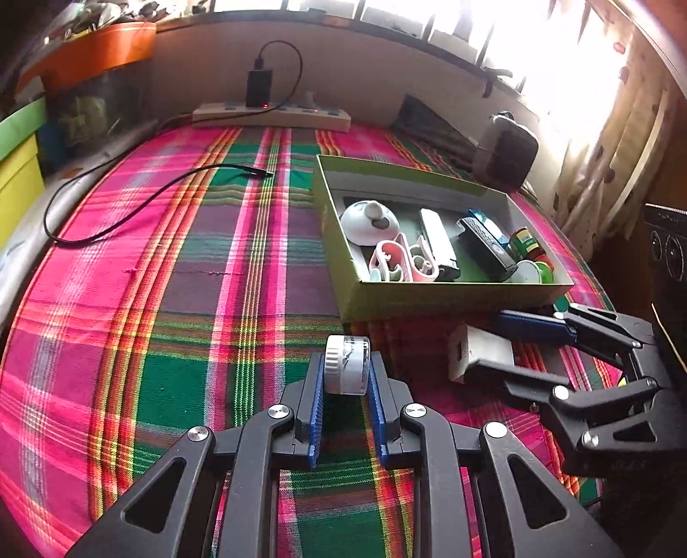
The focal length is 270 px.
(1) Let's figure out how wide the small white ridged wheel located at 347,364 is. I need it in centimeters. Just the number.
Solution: 1.9
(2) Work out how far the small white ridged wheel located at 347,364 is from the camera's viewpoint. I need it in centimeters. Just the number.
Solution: 10.7
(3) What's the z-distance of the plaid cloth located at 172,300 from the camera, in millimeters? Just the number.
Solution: 133
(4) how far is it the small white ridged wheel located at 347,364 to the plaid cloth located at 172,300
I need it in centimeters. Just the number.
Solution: 10.8
